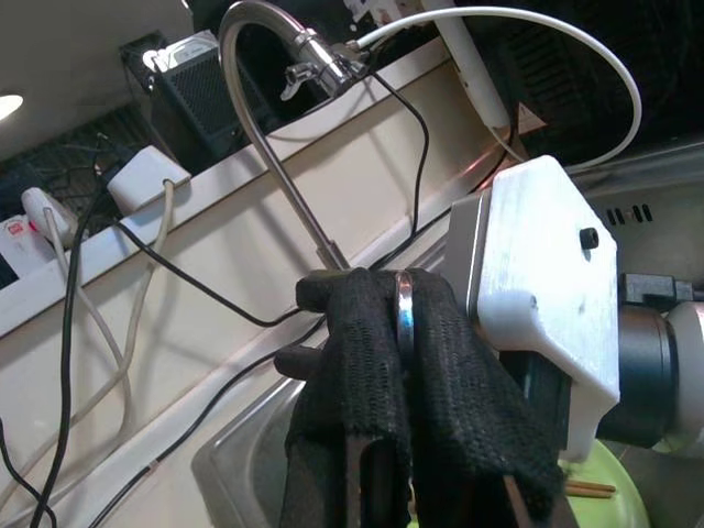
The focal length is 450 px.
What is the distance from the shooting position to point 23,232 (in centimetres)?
47.5

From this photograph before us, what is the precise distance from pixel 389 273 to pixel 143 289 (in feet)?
1.54

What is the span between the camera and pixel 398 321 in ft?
0.27

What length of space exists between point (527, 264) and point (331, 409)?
58 mm

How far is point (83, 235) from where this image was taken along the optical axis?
45.4 centimetres

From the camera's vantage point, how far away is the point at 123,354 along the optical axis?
48.8 centimetres

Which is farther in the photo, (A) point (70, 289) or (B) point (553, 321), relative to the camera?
(A) point (70, 289)

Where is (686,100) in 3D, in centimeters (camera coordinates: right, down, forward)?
(33.3, -17.1, 43.6)

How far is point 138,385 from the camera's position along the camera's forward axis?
1.643 ft

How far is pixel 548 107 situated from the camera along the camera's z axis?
1.780 feet

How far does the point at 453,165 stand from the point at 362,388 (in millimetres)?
698

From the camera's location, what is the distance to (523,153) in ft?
2.06

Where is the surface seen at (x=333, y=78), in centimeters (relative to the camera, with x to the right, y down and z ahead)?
(-1.5, -14.8, 33.8)

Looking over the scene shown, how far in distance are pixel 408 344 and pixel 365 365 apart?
0.01 metres

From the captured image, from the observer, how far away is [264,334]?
1.846ft

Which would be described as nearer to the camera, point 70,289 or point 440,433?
point 440,433

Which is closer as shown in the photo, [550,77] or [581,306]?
[581,306]
